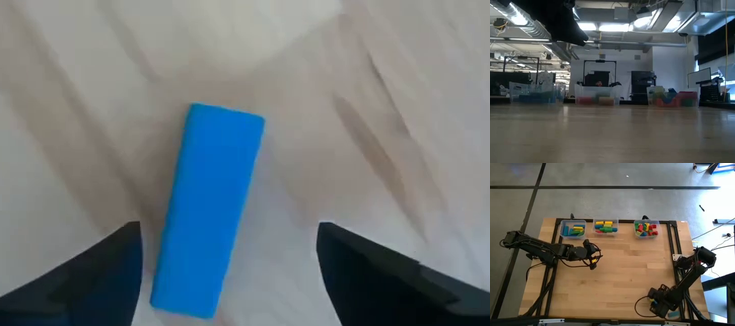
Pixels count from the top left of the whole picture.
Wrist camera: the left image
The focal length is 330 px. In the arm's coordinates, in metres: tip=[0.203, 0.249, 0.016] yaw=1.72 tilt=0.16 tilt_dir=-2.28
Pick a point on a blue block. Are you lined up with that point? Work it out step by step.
Blue block: at (210, 207)
Spot straight below the gripper: (236, 237)
Gap right in the image ≈ -0.008 m
Gap up in the image ≈ 0.011 m
Image right, in the arm's axes = (cos(yaw), sin(yaw)) = (cos(1.72), sin(1.72)) = (-0.149, 0.989)
Image up, in the arm's axes = (-sin(yaw), cos(yaw)) = (-0.989, -0.149)
Move = gap right * image right + gap up * image up = -0.008 * (-0.149, 0.989) + 0.011 * (-0.989, -0.149) = (-0.010, -0.010) m
New position = tip + move = (0.203, 0.249) + (-0.010, -0.010) = (0.193, 0.239) m
Distance to move = sqrt((-0.010)^2 + (-0.010)^2) = 0.014 m
Lined up (within 0.02 m)? 0.014 < 0.02, so yes
